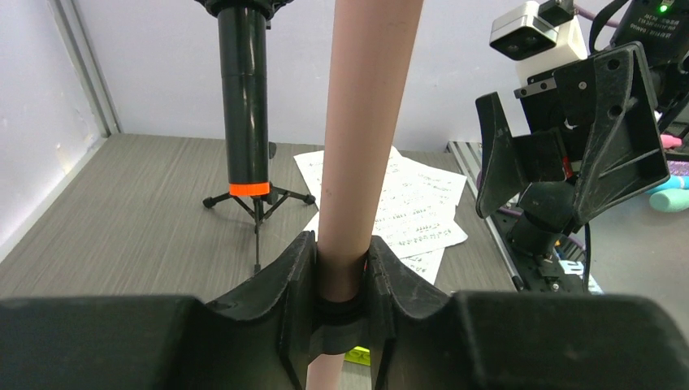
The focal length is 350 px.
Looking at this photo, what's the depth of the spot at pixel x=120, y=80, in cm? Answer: 66.4 centimetres
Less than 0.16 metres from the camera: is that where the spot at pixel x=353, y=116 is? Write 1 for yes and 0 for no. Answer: 1
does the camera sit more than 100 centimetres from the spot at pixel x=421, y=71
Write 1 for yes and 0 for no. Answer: 0
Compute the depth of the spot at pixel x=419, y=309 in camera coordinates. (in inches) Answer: 2.7 inches
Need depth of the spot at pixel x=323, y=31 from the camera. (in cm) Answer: 61.9 centimetres
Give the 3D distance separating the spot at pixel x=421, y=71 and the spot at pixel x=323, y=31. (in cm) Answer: 20.4 centimetres
